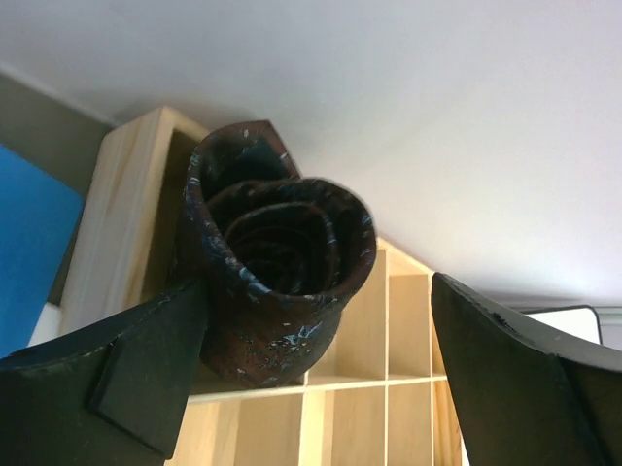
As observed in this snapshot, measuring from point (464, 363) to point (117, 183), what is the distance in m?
0.148

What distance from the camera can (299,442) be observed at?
200 millimetres

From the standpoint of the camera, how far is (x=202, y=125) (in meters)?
0.181

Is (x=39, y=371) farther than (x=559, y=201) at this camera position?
No

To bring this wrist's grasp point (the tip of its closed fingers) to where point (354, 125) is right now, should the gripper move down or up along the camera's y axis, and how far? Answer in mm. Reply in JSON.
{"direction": "up", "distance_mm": 69}

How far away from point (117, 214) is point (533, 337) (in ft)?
0.486

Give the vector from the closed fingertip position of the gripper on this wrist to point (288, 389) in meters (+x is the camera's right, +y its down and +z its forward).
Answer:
(-0.015, 0.062, 0.046)

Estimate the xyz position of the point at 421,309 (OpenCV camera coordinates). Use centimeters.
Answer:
(11.1, 7.9, 39.9)

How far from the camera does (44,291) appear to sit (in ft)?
0.489

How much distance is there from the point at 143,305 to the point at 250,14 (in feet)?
0.311

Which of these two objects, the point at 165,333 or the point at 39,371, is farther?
the point at 165,333

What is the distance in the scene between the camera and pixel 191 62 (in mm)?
141

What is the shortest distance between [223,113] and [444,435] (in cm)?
43.6

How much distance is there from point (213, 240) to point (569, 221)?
10.16 inches

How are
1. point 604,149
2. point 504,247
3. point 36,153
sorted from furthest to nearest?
point 504,247 → point 604,149 → point 36,153

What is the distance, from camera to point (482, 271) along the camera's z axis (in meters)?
0.442

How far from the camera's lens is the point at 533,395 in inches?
3.01

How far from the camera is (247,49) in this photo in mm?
133

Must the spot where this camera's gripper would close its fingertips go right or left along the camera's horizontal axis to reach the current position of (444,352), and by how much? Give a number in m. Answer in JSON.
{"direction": "right", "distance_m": 0.044}

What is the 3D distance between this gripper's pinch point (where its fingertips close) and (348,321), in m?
0.178

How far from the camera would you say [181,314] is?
4.72 inches

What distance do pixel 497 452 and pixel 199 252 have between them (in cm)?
10.5

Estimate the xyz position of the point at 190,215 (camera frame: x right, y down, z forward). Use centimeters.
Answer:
(-4.4, -0.6, 13.2)

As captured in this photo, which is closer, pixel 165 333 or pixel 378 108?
pixel 165 333

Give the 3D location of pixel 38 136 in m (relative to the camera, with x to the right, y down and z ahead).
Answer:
(-0.114, -0.040, 0.154)

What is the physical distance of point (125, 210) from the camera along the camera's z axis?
0.486 feet

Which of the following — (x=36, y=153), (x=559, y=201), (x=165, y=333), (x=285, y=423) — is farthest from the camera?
(x=559, y=201)
